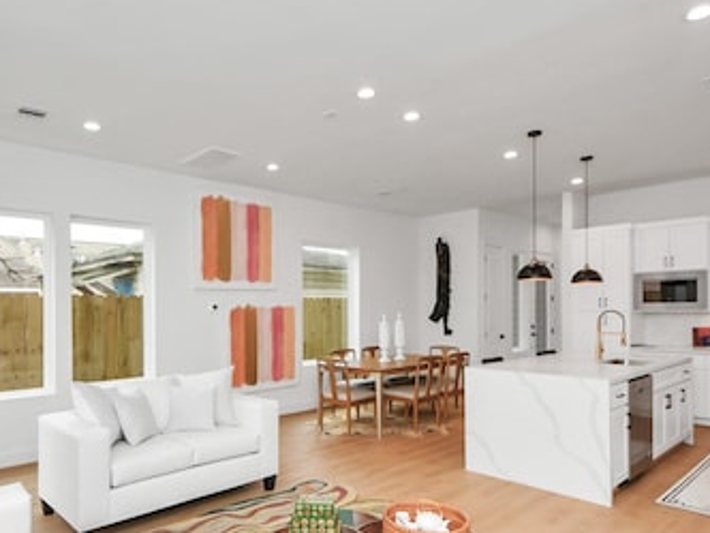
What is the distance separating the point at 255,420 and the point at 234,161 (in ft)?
8.58

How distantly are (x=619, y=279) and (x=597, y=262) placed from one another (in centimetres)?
32

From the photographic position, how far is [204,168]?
549 centimetres

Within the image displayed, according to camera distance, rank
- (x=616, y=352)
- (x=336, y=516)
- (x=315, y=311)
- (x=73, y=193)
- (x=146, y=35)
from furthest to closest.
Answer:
(x=315, y=311)
(x=616, y=352)
(x=73, y=193)
(x=146, y=35)
(x=336, y=516)

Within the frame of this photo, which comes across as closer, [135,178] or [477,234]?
[135,178]

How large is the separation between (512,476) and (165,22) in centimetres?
379

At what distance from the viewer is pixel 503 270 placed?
8571 mm

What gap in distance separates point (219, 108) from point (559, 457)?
11.4 feet

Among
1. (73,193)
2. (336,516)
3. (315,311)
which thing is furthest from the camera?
(315,311)

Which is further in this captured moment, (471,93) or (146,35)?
(471,93)

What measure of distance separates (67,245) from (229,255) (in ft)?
5.76

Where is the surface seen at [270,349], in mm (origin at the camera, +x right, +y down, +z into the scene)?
(-1043, 1017, 6447)

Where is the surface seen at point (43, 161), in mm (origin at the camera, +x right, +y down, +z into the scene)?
(-2783, -918, 4726)

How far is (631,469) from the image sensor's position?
4085 mm

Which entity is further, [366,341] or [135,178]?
[366,341]

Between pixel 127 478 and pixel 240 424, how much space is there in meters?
1.00

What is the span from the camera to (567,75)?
12.2 ft

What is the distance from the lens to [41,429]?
3305mm

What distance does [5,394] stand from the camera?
4417 mm

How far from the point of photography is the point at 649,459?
440cm

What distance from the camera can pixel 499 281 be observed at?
8.47 metres

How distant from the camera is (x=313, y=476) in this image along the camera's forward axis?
4.20 meters

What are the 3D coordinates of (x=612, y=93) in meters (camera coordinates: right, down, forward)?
(1.72, -1.15, 4.03)
